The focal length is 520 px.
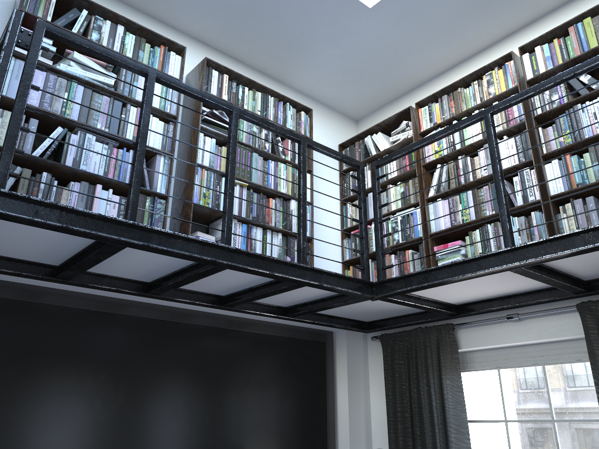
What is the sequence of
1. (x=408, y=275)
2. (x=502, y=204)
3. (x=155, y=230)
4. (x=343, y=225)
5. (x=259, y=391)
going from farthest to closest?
(x=343, y=225) → (x=259, y=391) → (x=408, y=275) → (x=502, y=204) → (x=155, y=230)

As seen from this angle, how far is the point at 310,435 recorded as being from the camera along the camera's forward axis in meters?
3.84

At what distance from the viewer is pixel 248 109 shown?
390 cm

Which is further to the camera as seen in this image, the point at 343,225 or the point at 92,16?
the point at 343,225

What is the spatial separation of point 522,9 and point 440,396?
2.85m

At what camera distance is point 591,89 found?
3290 mm

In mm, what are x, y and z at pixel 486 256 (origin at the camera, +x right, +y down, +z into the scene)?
(962, 271, 2669)

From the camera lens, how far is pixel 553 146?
129 inches

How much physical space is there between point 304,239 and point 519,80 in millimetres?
1933

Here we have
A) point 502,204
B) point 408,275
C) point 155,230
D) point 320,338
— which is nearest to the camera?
point 155,230

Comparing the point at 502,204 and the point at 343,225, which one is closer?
the point at 502,204

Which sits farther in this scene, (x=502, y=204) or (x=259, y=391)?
(x=259, y=391)

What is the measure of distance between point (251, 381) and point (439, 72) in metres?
2.97

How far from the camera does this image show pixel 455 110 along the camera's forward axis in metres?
3.95

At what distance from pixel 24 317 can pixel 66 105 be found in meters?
1.20

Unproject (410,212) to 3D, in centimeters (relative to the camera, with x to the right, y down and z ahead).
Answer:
(86, 7, 401)

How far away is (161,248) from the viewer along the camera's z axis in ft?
7.61

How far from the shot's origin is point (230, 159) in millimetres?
2766

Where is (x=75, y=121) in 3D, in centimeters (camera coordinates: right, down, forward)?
(-127, -46, 294)

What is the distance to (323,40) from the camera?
4132mm

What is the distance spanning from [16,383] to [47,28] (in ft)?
5.94

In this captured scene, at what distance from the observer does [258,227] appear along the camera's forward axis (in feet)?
11.9

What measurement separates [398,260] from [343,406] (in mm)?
1221
